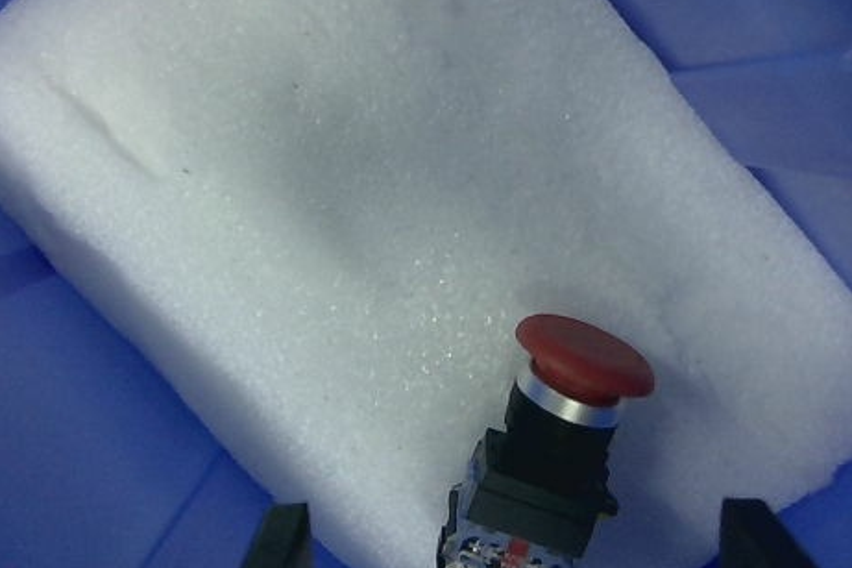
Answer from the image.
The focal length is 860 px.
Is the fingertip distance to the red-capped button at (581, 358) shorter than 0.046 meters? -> No
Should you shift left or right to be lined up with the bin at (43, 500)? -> The answer is left.
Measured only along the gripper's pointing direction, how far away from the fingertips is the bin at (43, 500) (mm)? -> About 27 millimeters.
